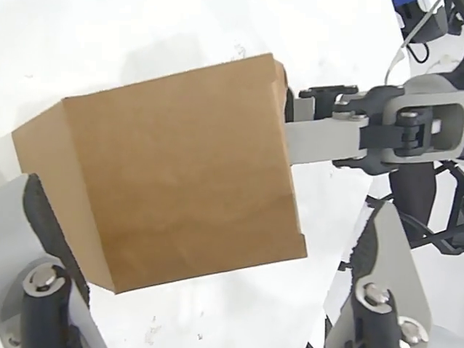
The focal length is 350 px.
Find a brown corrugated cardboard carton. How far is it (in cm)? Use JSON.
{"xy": [167, 178], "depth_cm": 13.5}
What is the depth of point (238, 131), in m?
0.132
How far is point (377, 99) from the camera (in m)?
0.187
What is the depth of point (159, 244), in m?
0.140
